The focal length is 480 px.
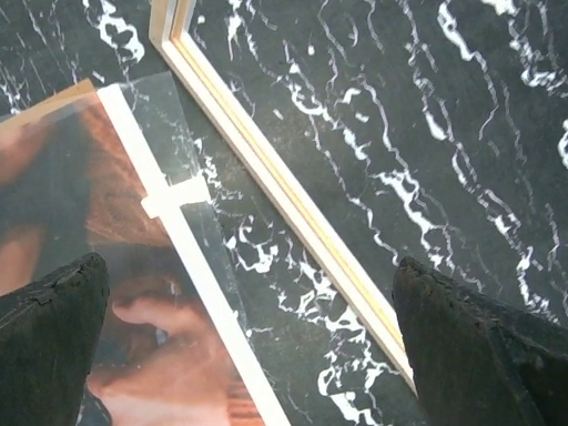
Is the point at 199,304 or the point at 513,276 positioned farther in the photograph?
the point at 513,276

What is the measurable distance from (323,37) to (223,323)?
0.241 meters

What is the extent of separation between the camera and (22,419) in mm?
93

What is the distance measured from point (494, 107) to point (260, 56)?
0.205 metres

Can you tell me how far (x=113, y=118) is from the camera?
1.155 ft

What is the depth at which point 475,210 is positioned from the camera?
41.4 cm

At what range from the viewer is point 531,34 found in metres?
0.426

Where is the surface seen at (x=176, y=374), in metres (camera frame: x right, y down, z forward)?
(-0.082, 0.122, 0.360)

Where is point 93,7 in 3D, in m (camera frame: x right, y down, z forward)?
(-0.145, -0.157, 0.354)

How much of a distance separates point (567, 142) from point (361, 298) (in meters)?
0.231

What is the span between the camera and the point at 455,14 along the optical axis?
0.412 meters

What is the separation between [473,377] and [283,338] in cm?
29.3

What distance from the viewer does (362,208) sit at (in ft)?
1.293

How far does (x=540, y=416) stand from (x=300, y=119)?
328mm

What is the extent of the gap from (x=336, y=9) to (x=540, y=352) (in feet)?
1.201

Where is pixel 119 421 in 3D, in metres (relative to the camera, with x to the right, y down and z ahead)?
(-0.123, 0.156, 0.352)

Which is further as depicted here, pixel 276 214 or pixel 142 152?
pixel 276 214

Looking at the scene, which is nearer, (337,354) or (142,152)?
(142,152)

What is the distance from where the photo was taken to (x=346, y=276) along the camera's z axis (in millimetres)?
390

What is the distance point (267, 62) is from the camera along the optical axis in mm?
380

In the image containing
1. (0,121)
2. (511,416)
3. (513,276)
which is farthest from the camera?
(513,276)

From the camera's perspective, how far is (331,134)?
1.279 ft

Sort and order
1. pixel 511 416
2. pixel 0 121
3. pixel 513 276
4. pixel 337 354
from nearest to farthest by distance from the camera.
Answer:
pixel 511 416
pixel 0 121
pixel 337 354
pixel 513 276
